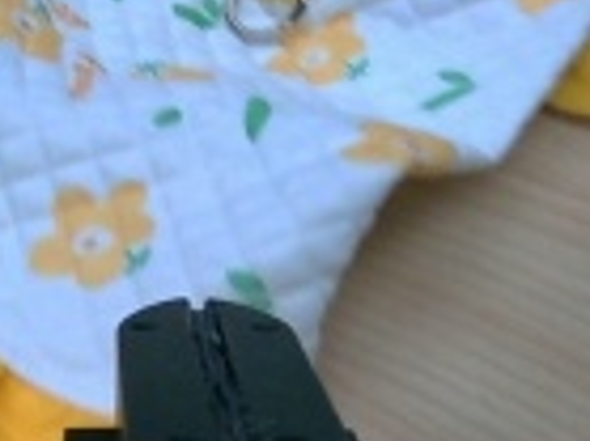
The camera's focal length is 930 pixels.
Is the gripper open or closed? The gripper looks closed, with only a thin gap between its two fingers.
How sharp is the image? Blurry and low-resolution.
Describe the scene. A white quilted cloth printed with yellow-orange flowers and green leaves lies on a light wood-grain surface, with one edge folded over. Black gripper fingers reach in from the bottom, and part of a metallic ring shows at the top. Bits of plain yellow material are visible at the lower left and right edge.
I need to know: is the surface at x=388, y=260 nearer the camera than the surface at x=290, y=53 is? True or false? true
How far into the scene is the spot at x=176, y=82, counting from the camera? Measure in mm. The depth of the spot at x=176, y=82 is 238 millimetres.
